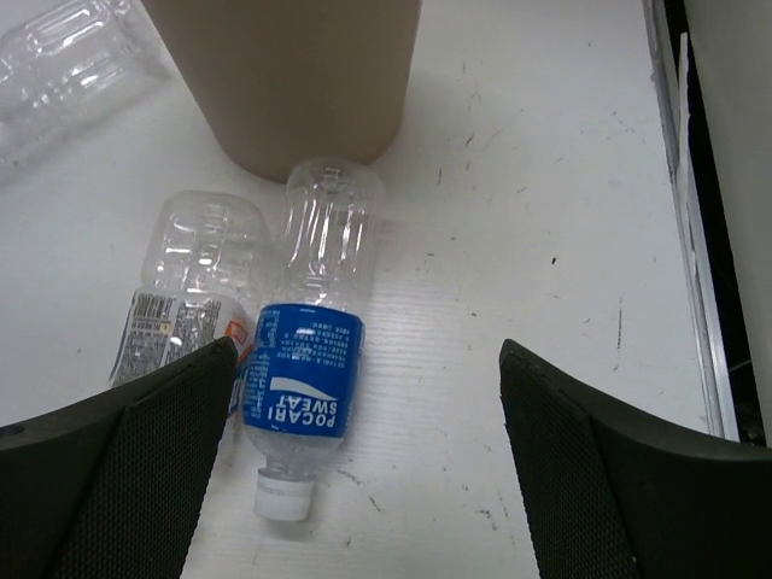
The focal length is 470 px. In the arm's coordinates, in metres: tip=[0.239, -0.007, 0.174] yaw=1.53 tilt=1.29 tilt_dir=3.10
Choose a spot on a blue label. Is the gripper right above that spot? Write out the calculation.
Blue label: pixel (304, 362)
Where the gripper would land: (370, 424)
Gap right in the picture ≈ -0.035 m
Gap up in the picture ≈ 0.023 m
Picture right, in the arm's axes = (cos(yaw), sin(yaw)) = (cos(1.53), sin(1.53)) = (0.041, 0.999)
Picture up, in the arm's axes = (-sin(yaw), cos(yaw)) = (-0.999, 0.041)
Move = gap right · picture right + gap up · picture up = -0.035 · (0.041, 0.999) + 0.023 · (-0.999, 0.041) = (-0.024, -0.034) m
New position = tip + move = (0.239, -0.007) + (-0.024, -0.034) = (0.215, -0.041) m
Distance to move = √((-0.024)² + (-0.034)²) = 0.042 m
Lined up (within 0.02 m)? 0.042 ≥ 0.02, so no
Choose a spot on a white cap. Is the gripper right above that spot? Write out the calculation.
White cap: pixel (280, 499)
Where the gripper would land: (370, 424)
Gap right in the picture ≈ -0.046 m
Gap up in the picture ≈ -0.045 m
Picture right, in the arm's axes = (cos(yaw), sin(yaw)) = (cos(1.53), sin(1.53)) = (0.041, 0.999)
Picture up, in the arm's axes = (-sin(yaw), cos(yaw)) = (-0.999, 0.041)
Move = gap right · picture right + gap up · picture up = -0.046 · (0.041, 0.999) + (-0.045) · (-0.999, 0.041) = (0.043, -0.048) m
New position = tip + move = (0.239, -0.007) + (0.043, -0.048) = (0.282, -0.055) m
Distance to move = √(0.043² + (-0.048)²) = 0.064 m
Lined up (within 0.02 m)? 0.064 ≥ 0.02, so no
